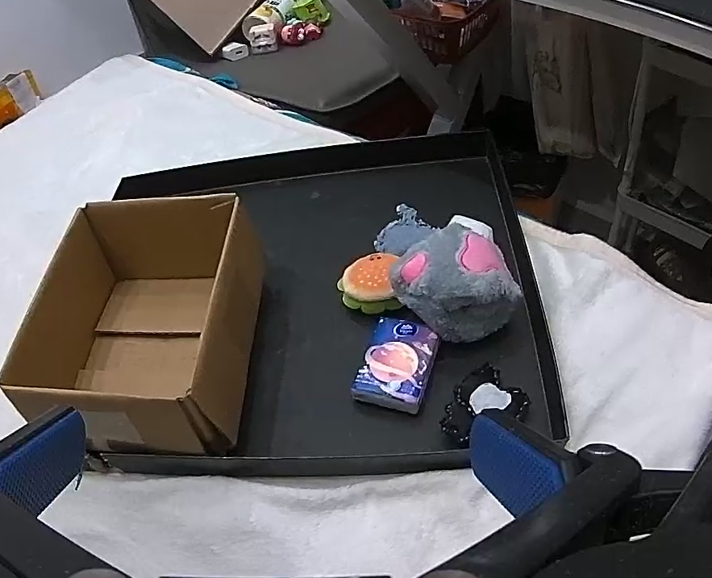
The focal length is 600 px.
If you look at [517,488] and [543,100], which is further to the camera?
[543,100]

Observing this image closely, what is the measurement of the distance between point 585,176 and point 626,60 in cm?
33.7

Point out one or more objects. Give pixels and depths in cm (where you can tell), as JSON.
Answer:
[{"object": "blue tissue pack", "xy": [395, 364], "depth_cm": 44.0}, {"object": "empty open cardboard box", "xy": [139, 324], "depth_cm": 50.2}, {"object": "black tray", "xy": [518, 251]}, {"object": "small plush burger", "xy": [369, 280], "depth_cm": 48.6}, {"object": "small blue-grey plush", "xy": [397, 235]}]

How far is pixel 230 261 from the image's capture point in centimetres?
43.8

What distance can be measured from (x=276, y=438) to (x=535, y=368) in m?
0.204

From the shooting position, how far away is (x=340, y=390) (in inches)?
17.89

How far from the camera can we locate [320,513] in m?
0.380

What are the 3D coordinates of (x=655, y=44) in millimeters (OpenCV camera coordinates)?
(379, -292, 633)

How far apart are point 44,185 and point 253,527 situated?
0.551 meters

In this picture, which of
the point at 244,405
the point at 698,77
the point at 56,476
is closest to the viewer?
the point at 56,476

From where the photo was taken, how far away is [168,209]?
48.2cm

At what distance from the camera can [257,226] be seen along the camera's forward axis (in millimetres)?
589

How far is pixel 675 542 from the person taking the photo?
6.3cm

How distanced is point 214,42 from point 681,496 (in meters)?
1.001

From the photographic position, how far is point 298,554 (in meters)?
0.365

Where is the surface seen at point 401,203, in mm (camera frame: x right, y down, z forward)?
(45, -83, 585)

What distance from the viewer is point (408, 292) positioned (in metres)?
0.437

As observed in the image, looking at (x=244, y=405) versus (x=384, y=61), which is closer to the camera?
(x=244, y=405)
